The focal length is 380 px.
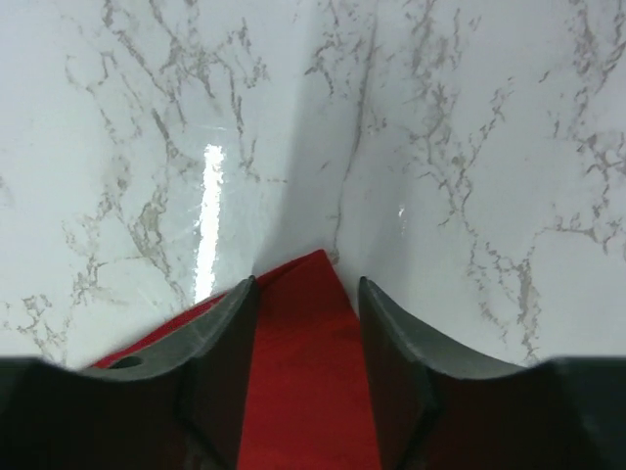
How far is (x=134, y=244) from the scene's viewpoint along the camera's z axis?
0.151 metres

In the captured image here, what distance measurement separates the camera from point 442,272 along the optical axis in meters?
0.149

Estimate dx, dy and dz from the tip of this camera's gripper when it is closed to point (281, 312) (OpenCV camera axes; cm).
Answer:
(-1.0, 1.0, 0.5)

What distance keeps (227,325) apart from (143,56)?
9.7cm

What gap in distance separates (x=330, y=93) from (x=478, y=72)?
0.163 feet

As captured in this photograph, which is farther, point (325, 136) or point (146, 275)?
point (146, 275)

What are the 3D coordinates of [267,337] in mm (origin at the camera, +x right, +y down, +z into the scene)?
(-18, 42, 157)

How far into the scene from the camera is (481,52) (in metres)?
0.124

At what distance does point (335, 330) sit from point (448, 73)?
10.3 centimetres

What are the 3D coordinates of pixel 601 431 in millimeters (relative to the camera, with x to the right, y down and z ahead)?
(24, 16, 31)

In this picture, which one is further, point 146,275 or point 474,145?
point 146,275

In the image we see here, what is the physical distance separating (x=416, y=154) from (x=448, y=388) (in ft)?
0.320

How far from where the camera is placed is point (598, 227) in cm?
14.0

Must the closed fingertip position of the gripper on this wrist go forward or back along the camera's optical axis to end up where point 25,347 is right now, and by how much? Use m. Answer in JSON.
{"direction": "forward", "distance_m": 0.021}

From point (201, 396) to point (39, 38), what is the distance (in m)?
0.133

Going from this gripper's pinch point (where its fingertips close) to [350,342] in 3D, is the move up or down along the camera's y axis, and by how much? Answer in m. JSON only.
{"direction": "down", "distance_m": 0.023}

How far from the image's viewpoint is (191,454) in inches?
2.82

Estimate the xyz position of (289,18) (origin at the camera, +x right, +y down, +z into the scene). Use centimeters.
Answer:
(-0.7, -7.1, 12.4)

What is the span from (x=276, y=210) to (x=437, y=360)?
87 millimetres

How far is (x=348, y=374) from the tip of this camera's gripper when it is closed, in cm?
4.3

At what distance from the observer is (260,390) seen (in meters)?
0.163

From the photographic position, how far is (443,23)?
0.400ft

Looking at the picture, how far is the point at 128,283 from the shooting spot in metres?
0.157

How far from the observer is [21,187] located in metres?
0.146
